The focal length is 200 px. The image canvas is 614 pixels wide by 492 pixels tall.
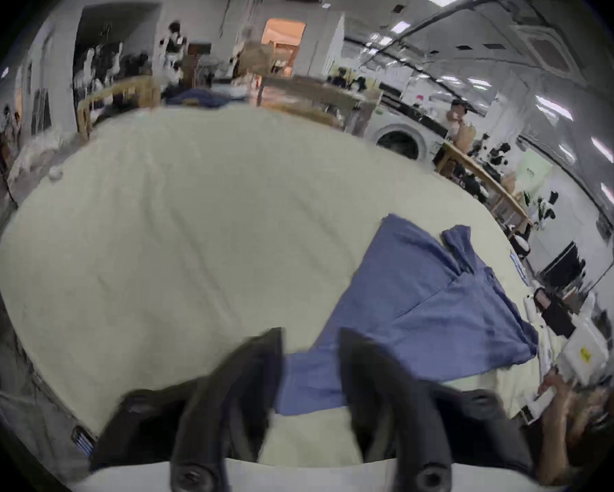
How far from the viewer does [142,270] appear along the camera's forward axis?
0.602ft

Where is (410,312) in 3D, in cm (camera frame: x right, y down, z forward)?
(15.5, 10.0, 25.8)

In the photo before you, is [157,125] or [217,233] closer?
[217,233]

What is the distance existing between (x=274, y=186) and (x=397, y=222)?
10.49 inches

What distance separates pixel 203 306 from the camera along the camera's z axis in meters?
0.188

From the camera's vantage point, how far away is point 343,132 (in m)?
0.820

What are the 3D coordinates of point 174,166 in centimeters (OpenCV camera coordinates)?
(-26.7, -15.8, 31.5)

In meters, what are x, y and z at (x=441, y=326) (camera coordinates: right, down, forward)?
(0.220, 0.133, 0.256)

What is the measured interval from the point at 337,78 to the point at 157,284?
9.185 feet

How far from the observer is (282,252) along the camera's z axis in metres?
0.265

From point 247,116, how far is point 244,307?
2.329ft

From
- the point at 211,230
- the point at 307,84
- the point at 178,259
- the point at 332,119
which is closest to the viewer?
the point at 178,259

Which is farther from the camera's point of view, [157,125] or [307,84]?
[307,84]

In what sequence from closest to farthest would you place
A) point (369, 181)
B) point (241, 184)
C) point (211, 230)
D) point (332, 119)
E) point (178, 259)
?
point (178, 259) < point (211, 230) < point (241, 184) < point (369, 181) < point (332, 119)

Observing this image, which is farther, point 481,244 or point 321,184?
point 481,244

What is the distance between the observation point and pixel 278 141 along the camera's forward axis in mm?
510

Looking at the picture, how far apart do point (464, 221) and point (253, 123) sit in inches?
33.40

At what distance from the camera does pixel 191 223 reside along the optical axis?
24.8 centimetres

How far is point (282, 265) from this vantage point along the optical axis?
252 millimetres

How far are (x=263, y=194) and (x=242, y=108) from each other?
63.6 cm

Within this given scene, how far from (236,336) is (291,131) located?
648mm

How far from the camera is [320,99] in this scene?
1175 mm

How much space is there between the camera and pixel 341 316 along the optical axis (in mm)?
229
